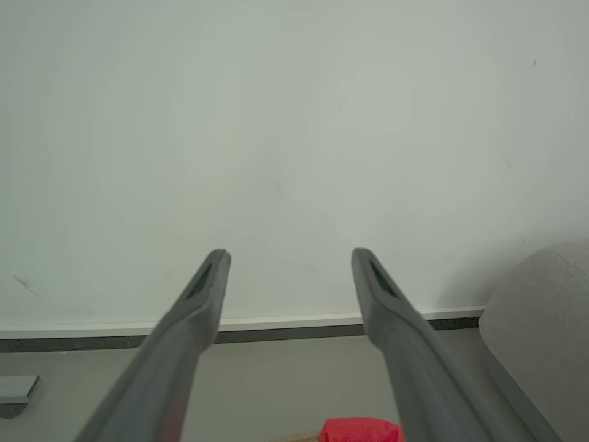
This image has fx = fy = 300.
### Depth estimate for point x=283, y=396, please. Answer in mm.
565 mm.

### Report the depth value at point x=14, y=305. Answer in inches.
21.2 in.

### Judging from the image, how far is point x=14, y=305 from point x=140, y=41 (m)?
0.552 m.

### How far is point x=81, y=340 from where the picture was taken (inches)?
23.2 in.

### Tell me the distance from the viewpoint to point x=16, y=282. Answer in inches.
20.4 in.

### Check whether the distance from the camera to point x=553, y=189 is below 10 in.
No.

